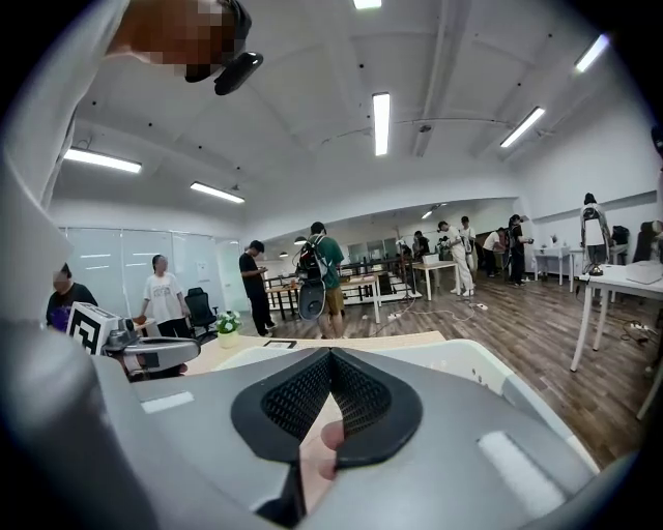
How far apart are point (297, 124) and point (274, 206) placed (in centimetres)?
219.3

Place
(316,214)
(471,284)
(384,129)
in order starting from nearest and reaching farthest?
1. (384,129)
2. (471,284)
3. (316,214)

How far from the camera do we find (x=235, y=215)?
4.028m

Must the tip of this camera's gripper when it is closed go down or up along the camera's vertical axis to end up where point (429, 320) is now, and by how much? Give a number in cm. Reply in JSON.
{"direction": "down", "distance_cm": 75.3}

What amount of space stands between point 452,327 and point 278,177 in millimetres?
4730

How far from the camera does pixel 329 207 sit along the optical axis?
3.518 metres

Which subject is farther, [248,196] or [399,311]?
[248,196]

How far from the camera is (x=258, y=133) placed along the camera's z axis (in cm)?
212.5

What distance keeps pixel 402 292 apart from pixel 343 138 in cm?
369.9

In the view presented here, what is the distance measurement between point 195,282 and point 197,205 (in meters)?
1.818

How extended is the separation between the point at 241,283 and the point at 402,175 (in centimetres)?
499.7

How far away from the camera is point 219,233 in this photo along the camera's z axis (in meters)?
3.514

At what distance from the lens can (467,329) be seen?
148.1cm

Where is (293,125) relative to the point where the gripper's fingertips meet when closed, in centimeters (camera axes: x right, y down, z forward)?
(-66.4, -254.1, 206.0)

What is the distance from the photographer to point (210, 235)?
10.731 feet

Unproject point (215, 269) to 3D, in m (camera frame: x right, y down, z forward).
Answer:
(-2.847, 0.080, 3.337)

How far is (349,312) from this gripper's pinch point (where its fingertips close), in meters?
3.269

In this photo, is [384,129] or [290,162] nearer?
[384,129]

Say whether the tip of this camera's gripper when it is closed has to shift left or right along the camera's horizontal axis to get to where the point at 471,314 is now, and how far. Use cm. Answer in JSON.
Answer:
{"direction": "right", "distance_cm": 205.3}

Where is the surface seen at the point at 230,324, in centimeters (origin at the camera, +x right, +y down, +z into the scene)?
(-50.2, 28.9, 67.1)

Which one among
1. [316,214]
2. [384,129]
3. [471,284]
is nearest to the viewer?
[384,129]

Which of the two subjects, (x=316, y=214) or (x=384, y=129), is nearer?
(x=384, y=129)

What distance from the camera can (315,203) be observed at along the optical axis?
360.5cm

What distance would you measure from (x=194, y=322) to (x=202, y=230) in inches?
83.33

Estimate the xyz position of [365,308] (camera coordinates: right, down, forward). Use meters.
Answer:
(0.709, 0.905, 3.208)

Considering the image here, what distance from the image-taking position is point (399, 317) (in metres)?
2.428

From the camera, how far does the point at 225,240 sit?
3.730 metres
